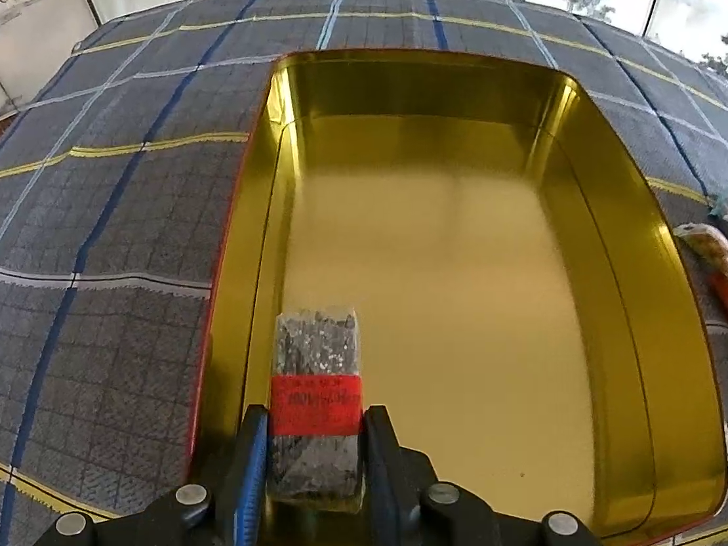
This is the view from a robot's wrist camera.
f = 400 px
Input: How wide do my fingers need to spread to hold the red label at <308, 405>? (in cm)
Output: It's about 1.8 cm across.
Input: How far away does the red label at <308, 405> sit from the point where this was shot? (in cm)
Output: Maybe 11.2 cm.
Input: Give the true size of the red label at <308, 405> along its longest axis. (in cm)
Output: It measures roughly 2.6 cm.
